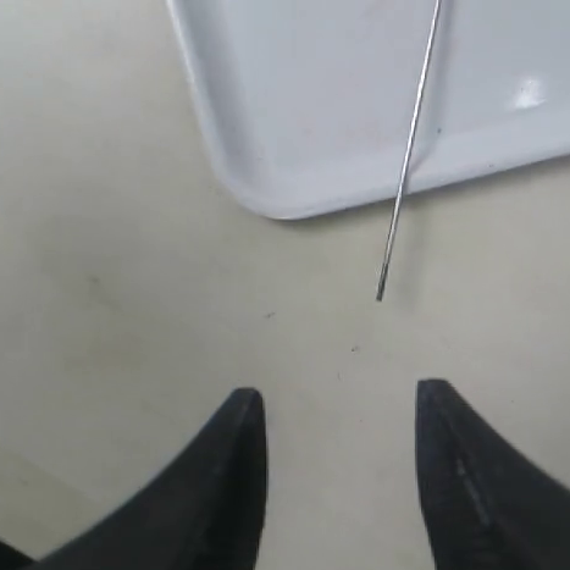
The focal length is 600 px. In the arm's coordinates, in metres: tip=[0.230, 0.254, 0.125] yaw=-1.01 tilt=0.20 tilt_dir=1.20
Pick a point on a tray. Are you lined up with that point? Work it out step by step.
Tray: pixel (304, 84)
Spot straight below the gripper: (371, 289)
Error right in the image ≈ -0.029 m
Error up in the image ≈ 0.081 m
Image right, in the arm's axes = (cos(yaw), sin(yaw)) = (cos(-1.01), sin(-1.01)) = (0.532, -0.847)
Image up, in the arm's axes = (-sin(yaw), cos(yaw)) = (0.847, 0.532)
Move = error right * image right + error up * image up = -0.029 * (0.532, -0.847) + 0.081 * (0.847, 0.532) = (0.053, 0.068) m
Target = tip + move = (0.230, 0.254) + (0.053, 0.068) = (0.283, 0.322) m
Length of the move = sqrt(0.053^2 + 0.068^2) = 0.086 m
Lined up (within 0.02 m)? 0.086 >= 0.02, so no
